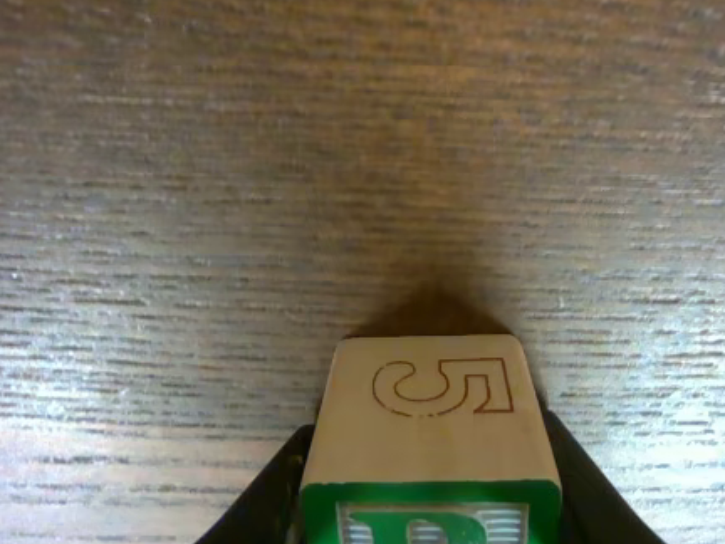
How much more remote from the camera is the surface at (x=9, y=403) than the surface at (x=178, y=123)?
Roughly 2.5 cm.
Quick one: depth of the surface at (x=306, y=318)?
Roughly 9.1 cm.
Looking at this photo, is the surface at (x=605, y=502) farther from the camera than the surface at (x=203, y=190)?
No.
